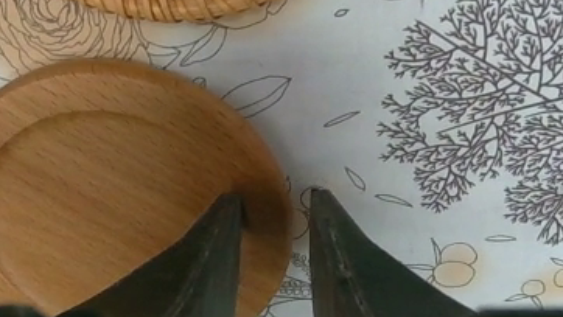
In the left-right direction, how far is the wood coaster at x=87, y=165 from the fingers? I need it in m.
About 0.046 m to the left, I think.

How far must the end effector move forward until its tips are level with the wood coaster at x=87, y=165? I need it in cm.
Something like 0.7 cm.

